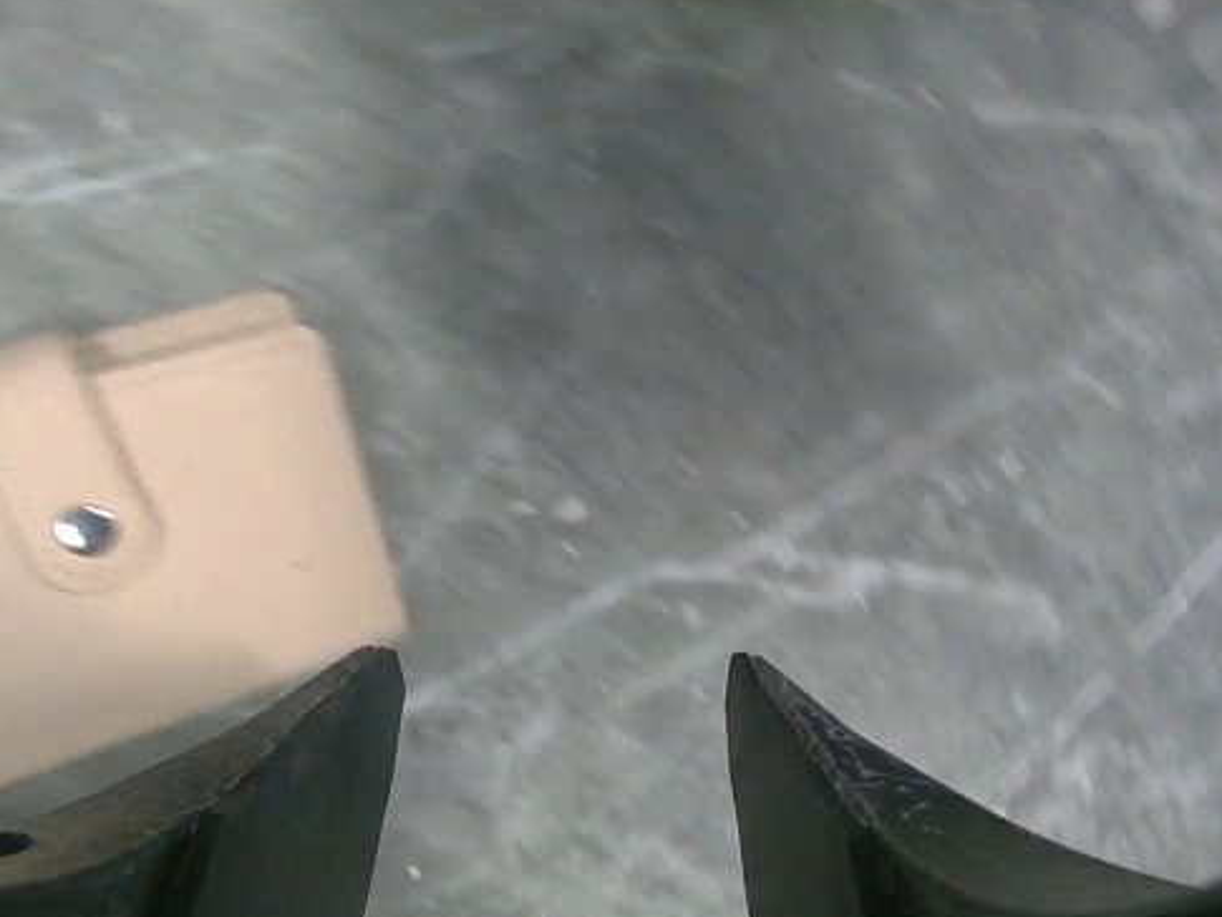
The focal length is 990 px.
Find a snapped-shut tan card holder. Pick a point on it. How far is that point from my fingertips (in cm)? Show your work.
Where the fingertips would meet: at (608, 683), depth ≈ 14.9 cm
Snapped-shut tan card holder: at (74, 545), depth ≈ 18.4 cm
Forward = object depth - fingertip depth = 18.4 - 14.9 = 3.5 cm
Right of the fingertips ≈ -10.0 cm
Down from the fingertips ≈ -2.1 cm
Distance = √(forward² + right² + down²) = √(3.5² + (-10.0)² + (-2.1)²) = 10.8 cm
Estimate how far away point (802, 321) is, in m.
0.258
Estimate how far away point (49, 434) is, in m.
0.177
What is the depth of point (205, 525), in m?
0.194
